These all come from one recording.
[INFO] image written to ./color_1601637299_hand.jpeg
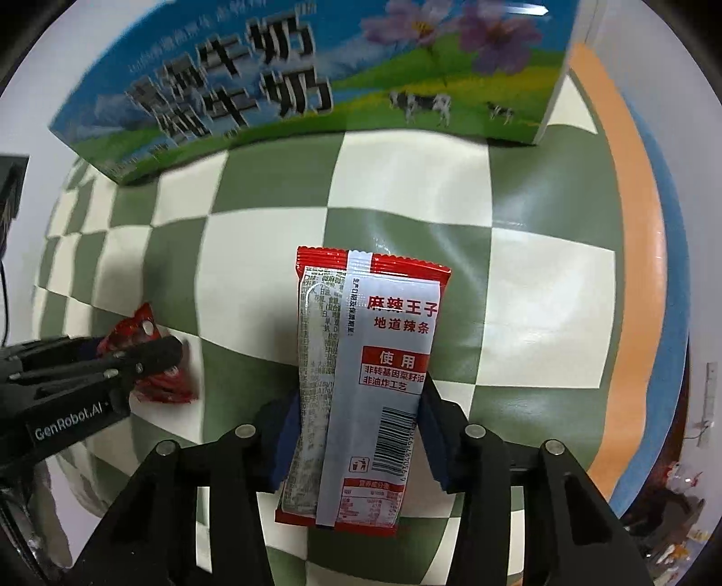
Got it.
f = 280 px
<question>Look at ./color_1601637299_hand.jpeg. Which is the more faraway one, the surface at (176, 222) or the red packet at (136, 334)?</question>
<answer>surface at (176, 222)</answer>
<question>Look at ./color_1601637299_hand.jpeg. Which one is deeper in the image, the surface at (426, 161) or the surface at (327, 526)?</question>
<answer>surface at (426, 161)</answer>
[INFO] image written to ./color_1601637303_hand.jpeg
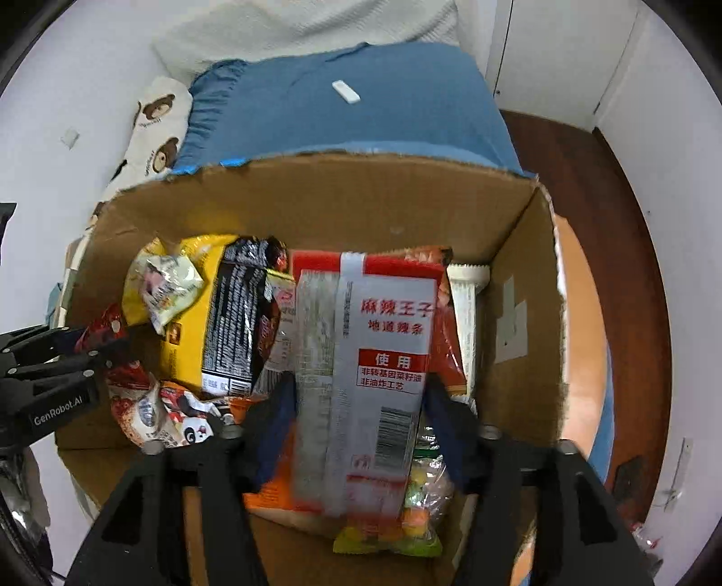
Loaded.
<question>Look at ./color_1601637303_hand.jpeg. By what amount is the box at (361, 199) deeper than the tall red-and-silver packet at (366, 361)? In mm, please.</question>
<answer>32</answer>
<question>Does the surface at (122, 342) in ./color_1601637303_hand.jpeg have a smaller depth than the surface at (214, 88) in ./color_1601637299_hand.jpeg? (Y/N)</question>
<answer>N</answer>
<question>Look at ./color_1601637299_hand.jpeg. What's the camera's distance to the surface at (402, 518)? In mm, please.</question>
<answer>110</answer>
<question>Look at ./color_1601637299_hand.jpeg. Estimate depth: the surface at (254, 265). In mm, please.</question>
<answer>135</answer>
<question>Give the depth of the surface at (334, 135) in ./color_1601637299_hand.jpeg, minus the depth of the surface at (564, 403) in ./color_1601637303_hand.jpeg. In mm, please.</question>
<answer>58</answer>
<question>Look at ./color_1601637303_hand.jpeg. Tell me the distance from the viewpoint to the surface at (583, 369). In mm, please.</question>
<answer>153</answer>
